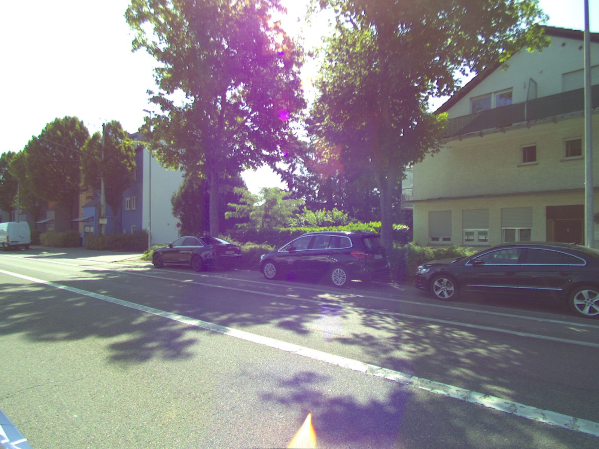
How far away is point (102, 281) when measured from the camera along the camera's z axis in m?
11.1

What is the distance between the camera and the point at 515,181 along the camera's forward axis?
1733cm

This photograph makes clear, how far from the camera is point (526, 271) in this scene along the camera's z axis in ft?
26.2

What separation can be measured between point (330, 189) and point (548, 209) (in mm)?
19494

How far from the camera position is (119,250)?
32160 millimetres

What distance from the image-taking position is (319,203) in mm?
37804

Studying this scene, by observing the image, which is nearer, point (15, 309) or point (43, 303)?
point (15, 309)

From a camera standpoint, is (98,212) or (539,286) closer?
(539,286)

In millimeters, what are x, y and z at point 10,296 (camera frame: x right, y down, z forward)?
(-6679, 1621, 8376)

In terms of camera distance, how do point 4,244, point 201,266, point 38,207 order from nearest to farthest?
1. point 201,266
2. point 4,244
3. point 38,207

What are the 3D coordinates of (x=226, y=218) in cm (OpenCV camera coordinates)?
(-444, -37, 2259)

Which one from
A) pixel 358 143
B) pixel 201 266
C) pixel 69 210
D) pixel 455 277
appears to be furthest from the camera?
pixel 69 210

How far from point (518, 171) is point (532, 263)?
11.1 m

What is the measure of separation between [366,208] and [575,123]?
2167 centimetres

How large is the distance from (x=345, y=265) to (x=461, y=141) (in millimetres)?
11209

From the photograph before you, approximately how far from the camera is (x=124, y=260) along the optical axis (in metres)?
22.0

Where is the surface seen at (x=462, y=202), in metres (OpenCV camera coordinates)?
(8.14, -1.09, 19.00)

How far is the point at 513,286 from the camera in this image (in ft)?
26.6

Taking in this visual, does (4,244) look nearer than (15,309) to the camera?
No

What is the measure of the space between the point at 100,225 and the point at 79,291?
2524 centimetres

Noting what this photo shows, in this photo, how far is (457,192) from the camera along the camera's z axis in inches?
757

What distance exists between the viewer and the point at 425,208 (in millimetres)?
20472

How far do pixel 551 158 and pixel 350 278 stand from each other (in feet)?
38.0
